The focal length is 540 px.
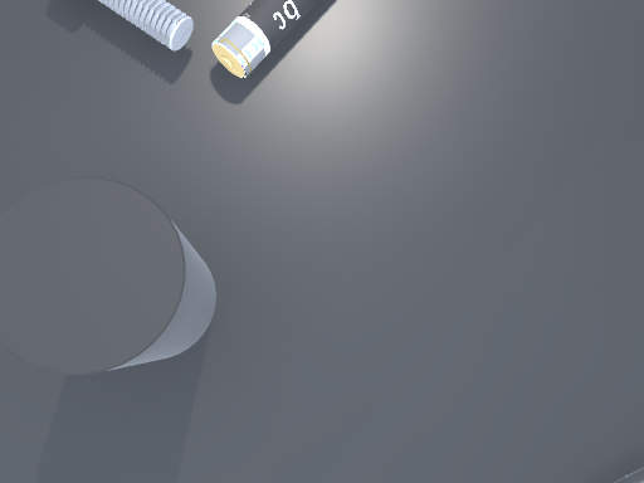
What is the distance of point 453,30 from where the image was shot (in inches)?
7.40

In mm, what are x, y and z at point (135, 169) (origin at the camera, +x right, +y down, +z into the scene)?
(-58, -23, 168)

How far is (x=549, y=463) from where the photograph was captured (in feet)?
0.542

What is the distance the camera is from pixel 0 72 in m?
0.169

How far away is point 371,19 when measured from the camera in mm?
185

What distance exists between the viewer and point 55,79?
6.69 inches

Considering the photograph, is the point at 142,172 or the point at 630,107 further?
the point at 630,107

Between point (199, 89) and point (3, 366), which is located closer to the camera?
point (3, 366)

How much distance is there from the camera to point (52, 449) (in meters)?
0.151

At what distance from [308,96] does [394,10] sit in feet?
0.146

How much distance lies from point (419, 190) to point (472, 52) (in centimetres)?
5.4

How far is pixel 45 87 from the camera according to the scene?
0.169m

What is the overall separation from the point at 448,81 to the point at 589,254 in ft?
0.246

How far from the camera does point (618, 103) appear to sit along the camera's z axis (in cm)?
19.0

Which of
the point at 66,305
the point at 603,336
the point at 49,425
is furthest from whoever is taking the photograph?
the point at 603,336

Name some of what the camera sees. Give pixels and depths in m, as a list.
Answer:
- battery [257, 33]: 0.165 m

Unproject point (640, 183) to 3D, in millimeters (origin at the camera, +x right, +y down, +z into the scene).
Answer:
(110, -20, 185)

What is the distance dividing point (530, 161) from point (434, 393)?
8.4 cm
